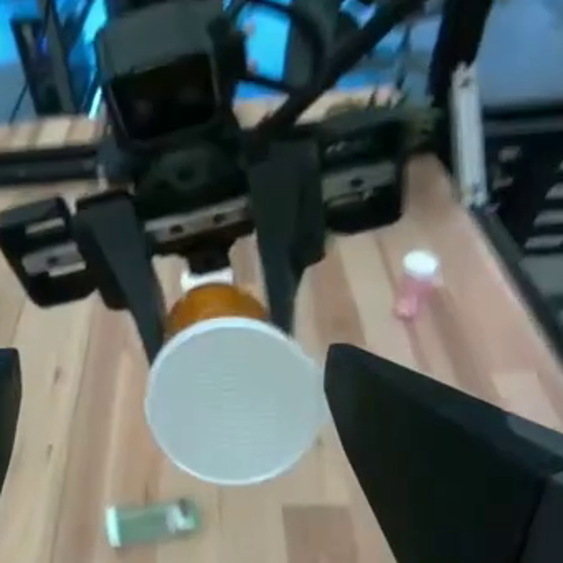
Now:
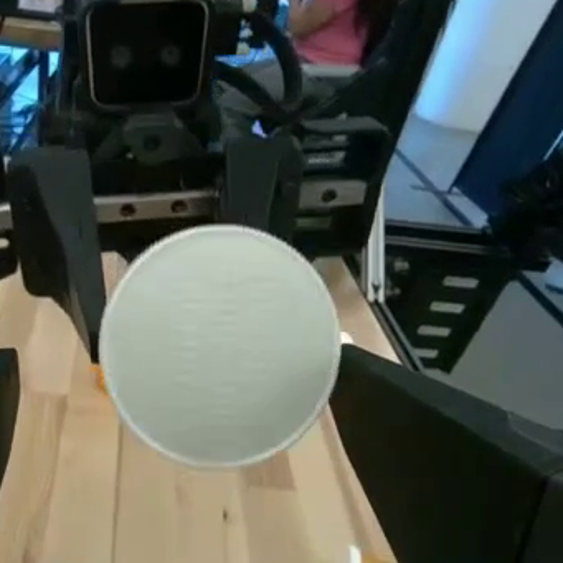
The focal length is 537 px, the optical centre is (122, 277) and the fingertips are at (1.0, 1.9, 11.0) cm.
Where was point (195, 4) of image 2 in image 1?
[200, 54]
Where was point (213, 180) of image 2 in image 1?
[246, 192]
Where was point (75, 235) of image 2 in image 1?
[131, 274]
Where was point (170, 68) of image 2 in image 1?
[190, 104]
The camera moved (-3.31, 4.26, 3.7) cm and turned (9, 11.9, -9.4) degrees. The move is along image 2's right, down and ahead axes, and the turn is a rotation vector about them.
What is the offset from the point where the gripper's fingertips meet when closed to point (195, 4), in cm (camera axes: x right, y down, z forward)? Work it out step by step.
Match in image 1: (200, 54)
Lens distortion: small
Corrected for the turn = (200, 54) rotated by (-9, -11.9, 9.4) degrees = (114, 155)
Parallax in y = 155 − 4 = 151 px
Pixels from centre = 155 − 277 = -122 px
Depth = (focal length × move down − pixels from centre × move ahead) ÷ parallax = (537 × 4.26 − (-122) × 3.7) ÷ 151 = (2287.62 − (-451.4)) ÷ 151 = 2739.02 ÷ 151 = 18.1 cm
Right of the camera = (x − centre x) × depth ÷ focal length = (195 − 122) × 18.1 ÷ 537 = 2.5 cm
Down from the camera = (y − centre y) × depth ÷ focal length = (4 − 277) × 18.1 ÷ 537 = -9.2 cm
Offset = (right, down, depth) − fingertips = (2.5, -9.2, 18.1) − (1.0, 1.9, 11.0) = (1.5, -11.1, 7.1) cm
Between the fingers? no
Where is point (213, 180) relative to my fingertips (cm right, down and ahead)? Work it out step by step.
Match in image 1: (246, 192)
Lens distortion: small
Corrected for the turn = (246, 192) rotated by (-9, -11.9, 9.4) degrees = (137, 290)
Parallax in y = 290 − 180 = 110 px
Pixels from centre = 290 − 277 = 13 px
Depth = (focal length × move down − pixels from centre × move ahead) ÷ parallax = (537 × 4.26 − 13 × 3.7) ÷ 110 = (2287.62 − 48.1) ÷ 110 = 2239.52 ÷ 110 = 20.4 cm
Right of the camera = (x − centre x) × depth ÷ focal length = (213 − 122) × 20.4 ÷ 537 = 3.5 cm
Down from the camera = (y − centre y) × depth ÷ focal length = (180 − 277) × 20.4 ÷ 537 = -3.7 cm
Offset = (right, down, depth) − fingertips = (3.5, -3.7, 20.4) − (1.0, 1.9, 11.0) = (2.5, -5.6, 9.4) cm
Between the fingers? no
